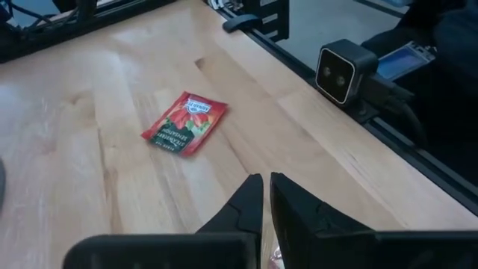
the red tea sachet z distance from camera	25.1 cm.
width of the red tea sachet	7.3 cm.
